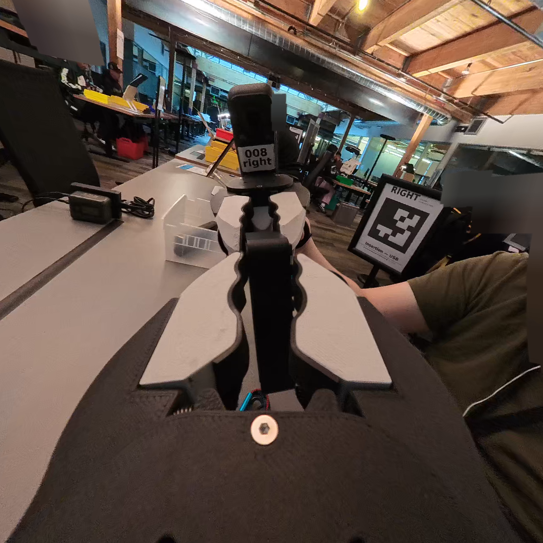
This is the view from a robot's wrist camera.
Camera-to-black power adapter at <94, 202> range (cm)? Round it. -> 54 cm
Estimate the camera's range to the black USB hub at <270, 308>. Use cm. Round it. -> 14 cm
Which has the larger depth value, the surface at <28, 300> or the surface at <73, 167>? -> the surface at <73, 167>
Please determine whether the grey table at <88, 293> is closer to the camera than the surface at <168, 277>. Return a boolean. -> true
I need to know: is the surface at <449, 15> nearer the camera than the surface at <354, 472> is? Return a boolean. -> false
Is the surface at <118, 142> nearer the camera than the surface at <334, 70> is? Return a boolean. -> true
